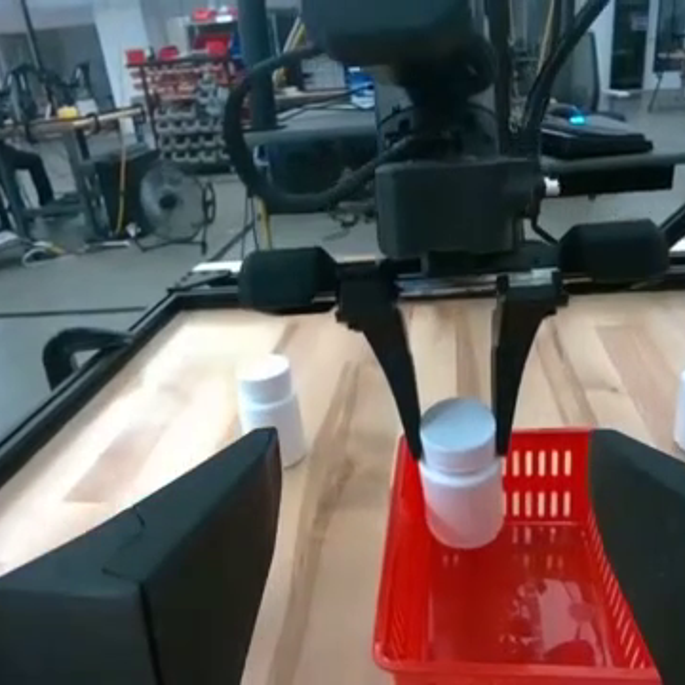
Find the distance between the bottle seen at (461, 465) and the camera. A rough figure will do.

about 27 centimetres

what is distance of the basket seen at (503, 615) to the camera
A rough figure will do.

about 29 centimetres

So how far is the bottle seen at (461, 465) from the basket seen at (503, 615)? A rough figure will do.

about 8 centimetres

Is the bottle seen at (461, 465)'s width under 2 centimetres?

no

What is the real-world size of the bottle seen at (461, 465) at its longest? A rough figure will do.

about 7 centimetres

